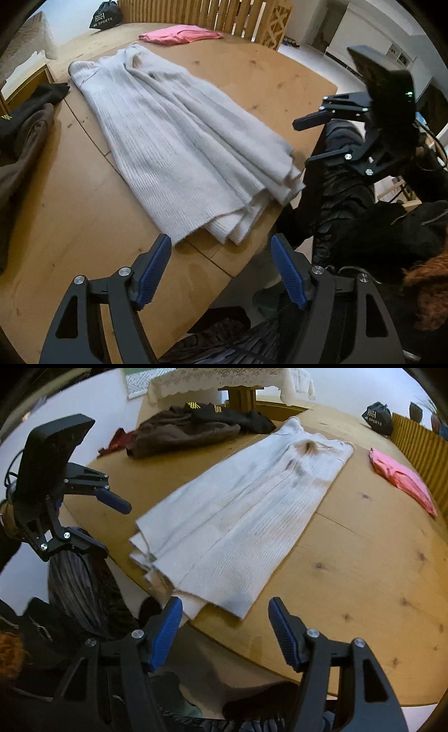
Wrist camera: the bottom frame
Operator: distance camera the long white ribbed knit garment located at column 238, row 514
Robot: Approximately 7.5 in.
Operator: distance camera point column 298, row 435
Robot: Approximately 13.1 in.
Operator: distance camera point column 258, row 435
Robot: Approximately 15.3 in.
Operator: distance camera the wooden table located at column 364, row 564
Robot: Approximately 6.4 in.
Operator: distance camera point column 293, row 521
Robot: Approximately 7.5 in.
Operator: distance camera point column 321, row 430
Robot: Approximately 19.2 in.
